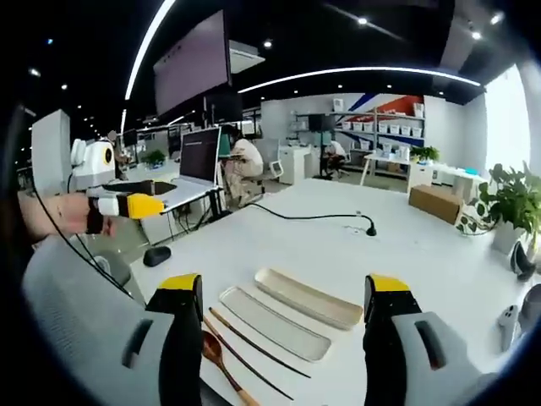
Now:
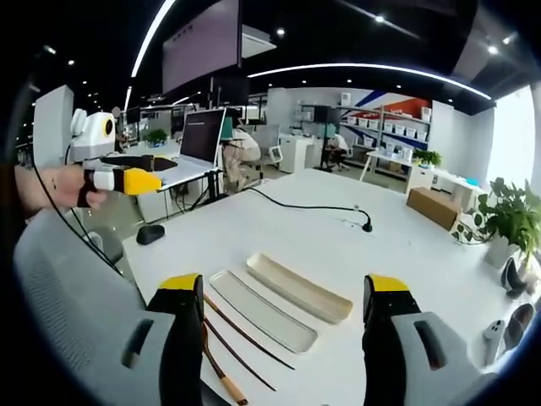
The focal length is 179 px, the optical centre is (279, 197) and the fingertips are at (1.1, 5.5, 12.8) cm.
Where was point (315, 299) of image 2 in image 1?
[326, 307]
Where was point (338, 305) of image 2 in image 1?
[349, 312]
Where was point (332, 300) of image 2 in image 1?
[343, 307]
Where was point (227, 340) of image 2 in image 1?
[242, 355]
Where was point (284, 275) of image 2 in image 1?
[294, 287]
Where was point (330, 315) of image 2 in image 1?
[342, 322]
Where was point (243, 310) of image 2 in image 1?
[255, 325]
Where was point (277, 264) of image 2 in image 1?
[286, 277]
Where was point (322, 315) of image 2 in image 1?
[334, 323]
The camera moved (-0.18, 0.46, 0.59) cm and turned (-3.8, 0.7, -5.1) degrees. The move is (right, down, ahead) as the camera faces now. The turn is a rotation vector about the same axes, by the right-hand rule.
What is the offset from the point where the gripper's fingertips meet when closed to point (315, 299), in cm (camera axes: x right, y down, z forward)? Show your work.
Same point in image 1: (326, 307)
Lens distortion: too large to triangulate
Estimated depth ≈ 29.9 cm
Right of the camera ≈ 6.9 cm
Down from the camera ≈ 19.5 cm
Offset = (right, down, depth) - fingertips = (6.9, 19.5, 29.9) - (1.1, 5.5, 12.8) = (5.8, 14.0, 17.1) cm
Between the fingers? no
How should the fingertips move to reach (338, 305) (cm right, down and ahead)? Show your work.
Same point in image 1: (349, 312)
Lens distortion: too large to triangulate
Estimated depth ≈ 27.3 cm
Right of the camera ≈ 10.8 cm
Down from the camera ≈ 20.0 cm
Offset = (right, down, depth) - fingertips = (10.8, 20.0, 27.3) - (1.1, 5.5, 12.8) = (9.7, 14.5, 14.5) cm
Between the fingers? no
